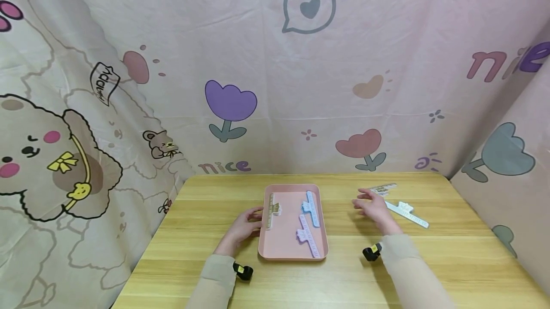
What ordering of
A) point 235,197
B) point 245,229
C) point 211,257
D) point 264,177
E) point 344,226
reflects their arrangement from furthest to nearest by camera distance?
1. point 264,177
2. point 235,197
3. point 344,226
4. point 245,229
5. point 211,257

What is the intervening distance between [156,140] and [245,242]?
444mm

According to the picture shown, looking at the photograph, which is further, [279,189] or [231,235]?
[279,189]

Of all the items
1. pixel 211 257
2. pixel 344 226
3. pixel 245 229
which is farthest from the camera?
pixel 344 226

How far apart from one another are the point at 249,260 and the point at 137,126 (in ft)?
1.735

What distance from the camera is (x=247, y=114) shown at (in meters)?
0.584

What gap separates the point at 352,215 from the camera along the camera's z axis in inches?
24.94

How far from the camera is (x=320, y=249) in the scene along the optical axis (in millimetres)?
546

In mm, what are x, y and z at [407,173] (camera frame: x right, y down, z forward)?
(496, 85, 778)

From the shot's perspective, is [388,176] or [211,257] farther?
[388,176]

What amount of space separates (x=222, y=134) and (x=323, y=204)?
42.6cm

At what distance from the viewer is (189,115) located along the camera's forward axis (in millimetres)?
587

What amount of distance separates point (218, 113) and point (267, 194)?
335mm

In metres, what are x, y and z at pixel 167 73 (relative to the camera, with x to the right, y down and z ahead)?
(-0.278, -0.221, 0.492)

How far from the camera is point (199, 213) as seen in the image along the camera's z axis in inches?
26.44

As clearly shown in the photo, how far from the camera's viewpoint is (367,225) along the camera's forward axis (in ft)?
2.012

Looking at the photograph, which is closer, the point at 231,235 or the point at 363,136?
the point at 231,235

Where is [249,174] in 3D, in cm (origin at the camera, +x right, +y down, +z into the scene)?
(-12.1, 9.3, 79.3)

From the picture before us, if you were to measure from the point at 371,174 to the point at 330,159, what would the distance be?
0.645 ft

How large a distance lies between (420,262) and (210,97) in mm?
655

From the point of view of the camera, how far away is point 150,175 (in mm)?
597

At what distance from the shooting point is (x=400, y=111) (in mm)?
588

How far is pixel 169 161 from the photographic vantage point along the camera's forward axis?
0.704 meters
